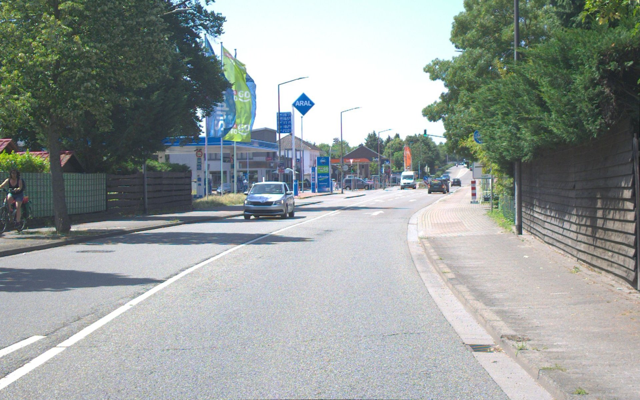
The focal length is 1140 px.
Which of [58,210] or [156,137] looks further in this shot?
[156,137]

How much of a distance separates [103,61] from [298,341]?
60.7ft

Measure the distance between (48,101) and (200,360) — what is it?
64.1 feet

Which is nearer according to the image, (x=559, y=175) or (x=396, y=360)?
(x=396, y=360)

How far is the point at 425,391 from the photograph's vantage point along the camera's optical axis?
810 cm

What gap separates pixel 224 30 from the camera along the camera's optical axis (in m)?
60.8

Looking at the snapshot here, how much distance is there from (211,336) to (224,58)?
177 ft

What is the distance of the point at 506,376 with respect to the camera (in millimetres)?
8853

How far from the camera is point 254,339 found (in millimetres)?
10640

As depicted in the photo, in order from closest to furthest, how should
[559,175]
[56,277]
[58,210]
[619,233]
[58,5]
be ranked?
[619,233] < [56,277] < [559,175] < [58,5] < [58,210]

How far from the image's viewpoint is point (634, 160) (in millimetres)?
13952

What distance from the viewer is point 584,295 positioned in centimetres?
1364

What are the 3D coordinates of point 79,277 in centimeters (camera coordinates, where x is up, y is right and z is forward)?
(-120, -352, 1687)

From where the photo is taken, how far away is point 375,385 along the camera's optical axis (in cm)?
832

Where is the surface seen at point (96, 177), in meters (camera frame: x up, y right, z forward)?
(0.66, -8.02, 41.41)

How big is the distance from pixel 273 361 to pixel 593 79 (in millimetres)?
6362

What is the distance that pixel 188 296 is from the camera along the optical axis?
14.3m

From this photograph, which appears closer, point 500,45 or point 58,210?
point 58,210

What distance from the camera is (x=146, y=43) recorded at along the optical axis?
31.8 m

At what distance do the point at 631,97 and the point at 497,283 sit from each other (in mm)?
3093

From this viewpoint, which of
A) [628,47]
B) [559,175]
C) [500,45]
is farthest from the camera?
[500,45]

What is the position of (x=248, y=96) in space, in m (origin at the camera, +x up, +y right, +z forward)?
(6.24, -4.38, 72.17)

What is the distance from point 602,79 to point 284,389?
23.5 ft
